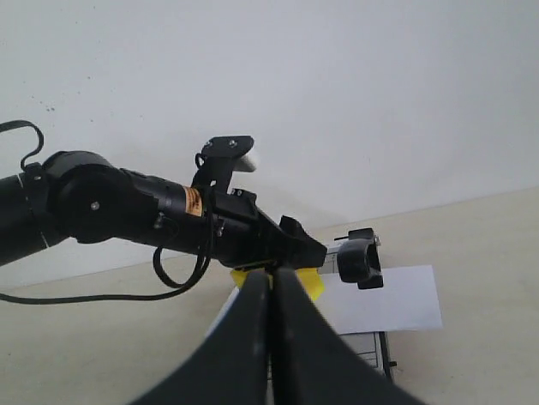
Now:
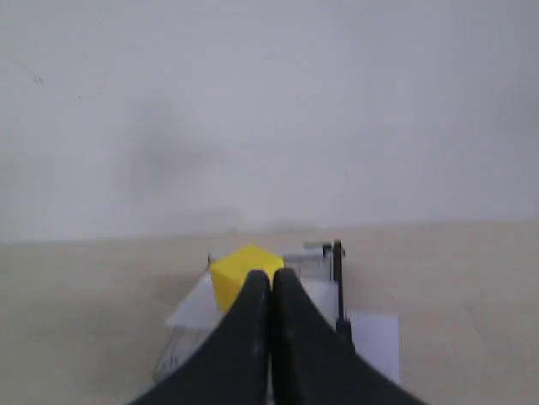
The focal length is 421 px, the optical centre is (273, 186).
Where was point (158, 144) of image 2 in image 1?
[175, 163]
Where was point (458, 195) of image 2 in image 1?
[492, 162]
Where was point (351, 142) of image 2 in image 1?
[367, 126]
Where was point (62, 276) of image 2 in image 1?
[101, 309]
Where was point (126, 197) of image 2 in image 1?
hidden
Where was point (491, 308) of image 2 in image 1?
out of view
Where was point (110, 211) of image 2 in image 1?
hidden
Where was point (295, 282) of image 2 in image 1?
on the gripper
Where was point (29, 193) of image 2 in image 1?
hidden
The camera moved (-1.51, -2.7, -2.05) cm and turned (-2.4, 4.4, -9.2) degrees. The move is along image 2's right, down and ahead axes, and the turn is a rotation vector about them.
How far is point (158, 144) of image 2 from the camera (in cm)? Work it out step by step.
Match in image 1: (175, 163)
Lens distortion: small
Corrected for the turn = (175, 163) rotated by (2.4, -4.4, 9.2) degrees = (146, 126)
Parallax in y = 126 − 144 = -18 px
Pixels from centre = 126 − 186 = -60 px
Depth = (focal length × move down − pixels from centre × move ahead) / parallax = (421 × (-2.7) − (-60) × (-2.05)) / (-18) = (-1136.7 − 123) / (-18) = -1259.7 / (-18) = 70.0 cm
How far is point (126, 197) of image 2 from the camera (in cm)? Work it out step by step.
Match in image 1: hidden, so can't triangulate
Depth ≈ 76.6 cm
